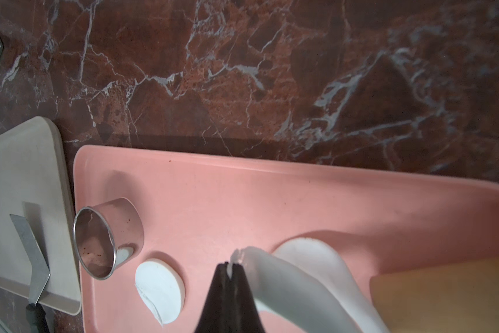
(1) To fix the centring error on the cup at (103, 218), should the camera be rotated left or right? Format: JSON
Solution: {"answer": "left"}
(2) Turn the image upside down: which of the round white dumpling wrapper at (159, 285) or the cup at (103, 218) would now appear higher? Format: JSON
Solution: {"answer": "the round white dumpling wrapper"}
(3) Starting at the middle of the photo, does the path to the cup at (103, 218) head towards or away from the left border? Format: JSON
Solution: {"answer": "towards"}
